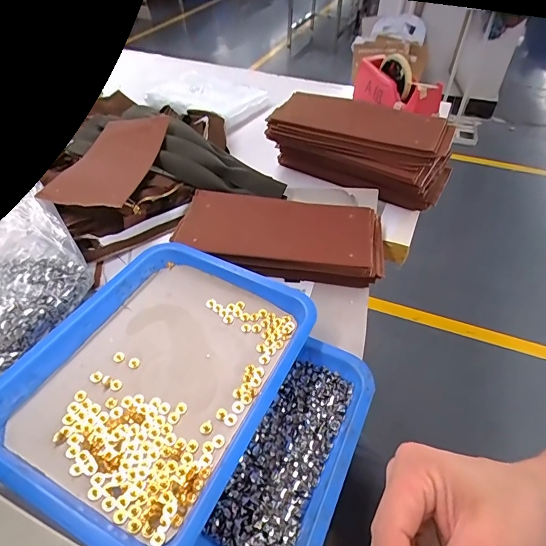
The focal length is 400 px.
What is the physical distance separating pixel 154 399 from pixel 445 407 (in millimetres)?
1205

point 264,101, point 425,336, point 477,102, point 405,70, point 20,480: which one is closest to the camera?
point 20,480

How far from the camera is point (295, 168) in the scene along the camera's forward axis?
0.686 meters

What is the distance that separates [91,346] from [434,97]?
0.685 m

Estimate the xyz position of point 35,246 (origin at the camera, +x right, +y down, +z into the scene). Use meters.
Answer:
(-0.284, -0.031, 0.482)

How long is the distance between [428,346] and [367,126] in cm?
89.3

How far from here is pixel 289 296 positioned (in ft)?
1.446

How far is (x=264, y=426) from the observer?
39.1 centimetres

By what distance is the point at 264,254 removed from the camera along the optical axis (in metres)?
0.547

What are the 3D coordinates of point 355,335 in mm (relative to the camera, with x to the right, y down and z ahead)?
(98, 74, 479)

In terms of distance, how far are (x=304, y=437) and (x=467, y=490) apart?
186 millimetres

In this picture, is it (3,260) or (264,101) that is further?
(264,101)

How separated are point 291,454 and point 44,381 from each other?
0.793 ft

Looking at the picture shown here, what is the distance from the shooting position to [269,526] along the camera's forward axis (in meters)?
0.331

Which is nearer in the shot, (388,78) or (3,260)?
(3,260)

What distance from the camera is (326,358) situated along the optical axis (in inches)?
16.67

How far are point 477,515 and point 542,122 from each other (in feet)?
9.195

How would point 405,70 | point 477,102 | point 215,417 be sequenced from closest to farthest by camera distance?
point 215,417, point 405,70, point 477,102

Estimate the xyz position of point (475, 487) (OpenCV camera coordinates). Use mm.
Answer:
(111, 118, 221)

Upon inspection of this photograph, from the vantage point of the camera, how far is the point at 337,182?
0.650 metres

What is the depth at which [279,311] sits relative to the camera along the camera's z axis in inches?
17.71

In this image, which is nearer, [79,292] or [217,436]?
[217,436]

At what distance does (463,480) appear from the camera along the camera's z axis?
224mm
